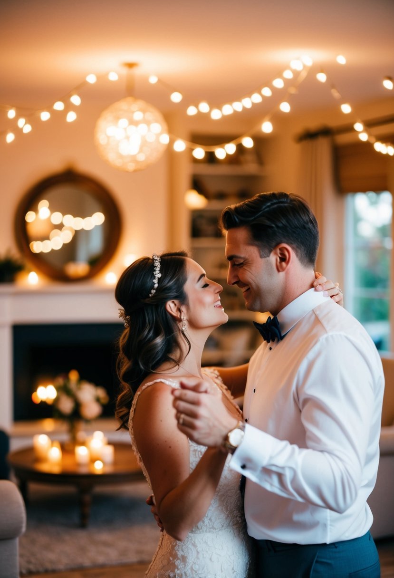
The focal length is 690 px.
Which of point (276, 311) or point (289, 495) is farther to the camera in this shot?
point (276, 311)

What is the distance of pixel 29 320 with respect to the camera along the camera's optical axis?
6211mm

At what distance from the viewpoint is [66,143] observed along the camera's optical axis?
6371 millimetres

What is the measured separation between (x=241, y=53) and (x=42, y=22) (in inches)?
50.8

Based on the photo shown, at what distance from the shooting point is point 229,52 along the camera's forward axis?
429cm

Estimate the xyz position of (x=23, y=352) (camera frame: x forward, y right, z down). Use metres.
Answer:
(6.27, -1.58, 0.58)

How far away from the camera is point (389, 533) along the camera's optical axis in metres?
4.00

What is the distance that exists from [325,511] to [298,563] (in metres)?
0.16

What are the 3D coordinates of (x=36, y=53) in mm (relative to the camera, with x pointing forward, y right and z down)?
(4309, -1005, -1474)

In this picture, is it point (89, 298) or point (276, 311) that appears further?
point (89, 298)

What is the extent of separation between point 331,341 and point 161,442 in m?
0.49

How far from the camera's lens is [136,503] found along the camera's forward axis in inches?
191

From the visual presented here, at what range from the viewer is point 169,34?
3.91 metres

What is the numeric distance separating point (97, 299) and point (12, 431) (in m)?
1.39

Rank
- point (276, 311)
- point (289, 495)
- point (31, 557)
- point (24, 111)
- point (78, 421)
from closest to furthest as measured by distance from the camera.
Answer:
point (289, 495) → point (276, 311) → point (31, 557) → point (78, 421) → point (24, 111)

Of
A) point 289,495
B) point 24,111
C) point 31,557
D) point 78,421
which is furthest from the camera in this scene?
point 24,111

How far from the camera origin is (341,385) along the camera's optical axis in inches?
59.4

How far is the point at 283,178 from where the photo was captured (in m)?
6.84

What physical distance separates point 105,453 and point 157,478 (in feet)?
9.36

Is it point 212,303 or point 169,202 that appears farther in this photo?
point 169,202

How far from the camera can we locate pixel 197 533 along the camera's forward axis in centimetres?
200

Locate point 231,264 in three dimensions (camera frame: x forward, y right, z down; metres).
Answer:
(1.91, 0.10, -0.07)

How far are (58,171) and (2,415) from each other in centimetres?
225
